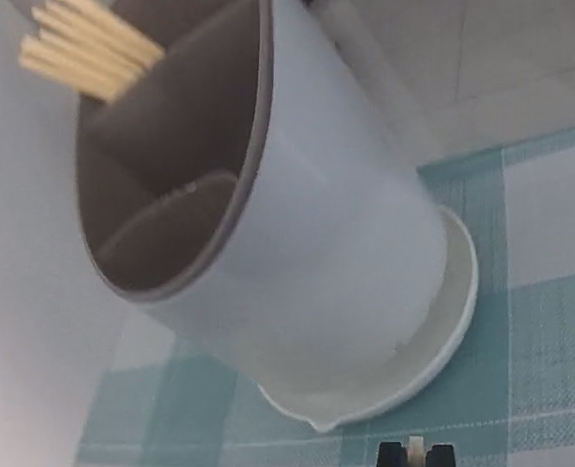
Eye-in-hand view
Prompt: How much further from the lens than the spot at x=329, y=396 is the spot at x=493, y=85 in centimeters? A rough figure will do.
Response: 84 centimeters

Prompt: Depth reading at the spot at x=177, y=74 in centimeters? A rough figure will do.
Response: 18 centimeters

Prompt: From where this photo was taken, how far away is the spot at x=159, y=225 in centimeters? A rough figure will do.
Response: 17 centimeters

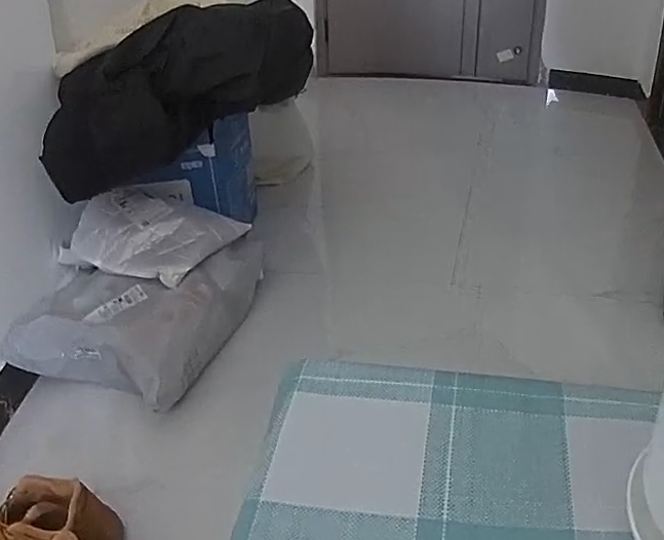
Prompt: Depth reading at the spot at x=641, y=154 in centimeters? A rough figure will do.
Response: 171 centimeters

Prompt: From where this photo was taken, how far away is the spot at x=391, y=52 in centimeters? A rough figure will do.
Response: 240 centimeters

